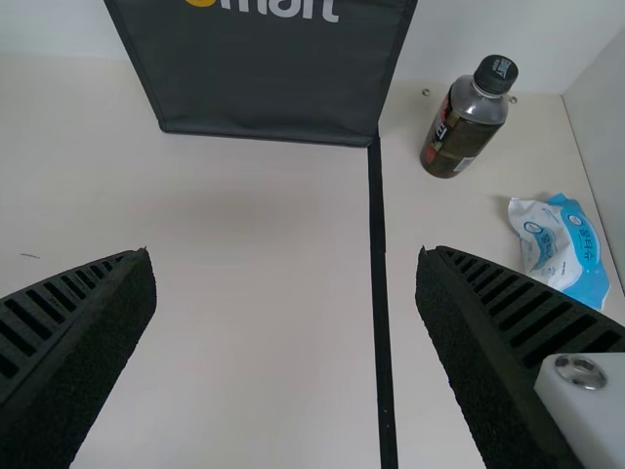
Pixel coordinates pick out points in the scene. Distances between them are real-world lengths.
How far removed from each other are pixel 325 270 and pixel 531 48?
0.437 m

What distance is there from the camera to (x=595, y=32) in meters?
0.518

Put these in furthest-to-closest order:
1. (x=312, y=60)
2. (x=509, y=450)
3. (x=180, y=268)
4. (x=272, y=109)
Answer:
(x=272, y=109) > (x=180, y=268) > (x=312, y=60) > (x=509, y=450)

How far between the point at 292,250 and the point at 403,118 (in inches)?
10.59

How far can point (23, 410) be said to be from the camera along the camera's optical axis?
62 mm

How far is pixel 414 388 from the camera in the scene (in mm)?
409

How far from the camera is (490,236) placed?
0.495 meters

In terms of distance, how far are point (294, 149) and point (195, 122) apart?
0.137 metres

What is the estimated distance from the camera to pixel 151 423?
0.377 meters

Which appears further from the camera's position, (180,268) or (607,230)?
(607,230)

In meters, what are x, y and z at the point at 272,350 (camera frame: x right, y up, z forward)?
(-0.044, -0.126, 0.415)

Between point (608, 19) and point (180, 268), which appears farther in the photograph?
point (608, 19)

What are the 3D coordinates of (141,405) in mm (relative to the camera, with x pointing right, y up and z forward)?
(-174, -173, 383)

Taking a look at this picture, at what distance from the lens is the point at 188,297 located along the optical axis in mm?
432

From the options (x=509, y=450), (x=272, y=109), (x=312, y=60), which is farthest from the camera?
(x=272, y=109)

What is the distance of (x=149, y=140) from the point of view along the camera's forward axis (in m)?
0.518

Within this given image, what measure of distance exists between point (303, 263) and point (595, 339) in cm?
39.5

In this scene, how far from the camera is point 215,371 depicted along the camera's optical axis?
0.402 metres

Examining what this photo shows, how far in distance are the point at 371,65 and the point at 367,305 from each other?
0.879ft

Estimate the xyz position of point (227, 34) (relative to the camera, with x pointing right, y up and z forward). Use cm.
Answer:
(-8.8, 20.5, 39.1)

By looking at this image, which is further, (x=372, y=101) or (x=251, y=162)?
(x=251, y=162)

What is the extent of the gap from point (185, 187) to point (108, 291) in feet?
1.395

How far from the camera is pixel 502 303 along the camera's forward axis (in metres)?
0.085
